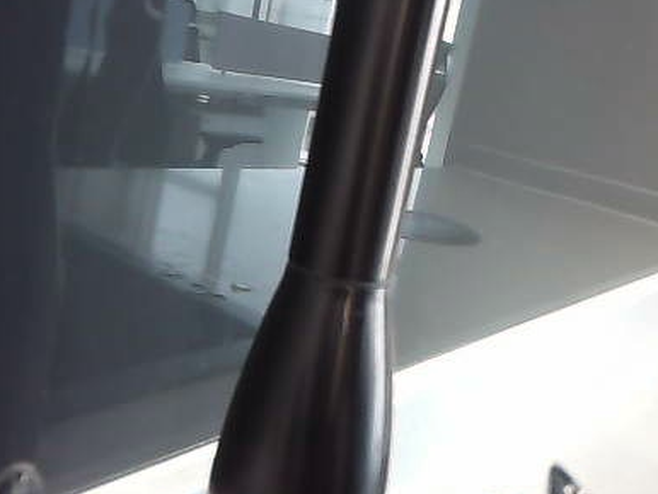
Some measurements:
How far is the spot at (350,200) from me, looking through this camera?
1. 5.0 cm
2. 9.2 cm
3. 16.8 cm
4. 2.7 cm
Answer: 3. 16.8 cm
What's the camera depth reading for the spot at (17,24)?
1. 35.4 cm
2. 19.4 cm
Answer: 2. 19.4 cm
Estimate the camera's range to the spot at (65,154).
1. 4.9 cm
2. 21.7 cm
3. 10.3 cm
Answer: 2. 21.7 cm
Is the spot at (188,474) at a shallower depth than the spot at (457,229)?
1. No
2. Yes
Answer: 2. Yes
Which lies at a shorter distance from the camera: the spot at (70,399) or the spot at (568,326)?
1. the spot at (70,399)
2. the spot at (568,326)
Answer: 1. the spot at (70,399)
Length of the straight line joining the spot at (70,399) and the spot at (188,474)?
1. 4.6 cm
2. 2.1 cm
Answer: 1. 4.6 cm
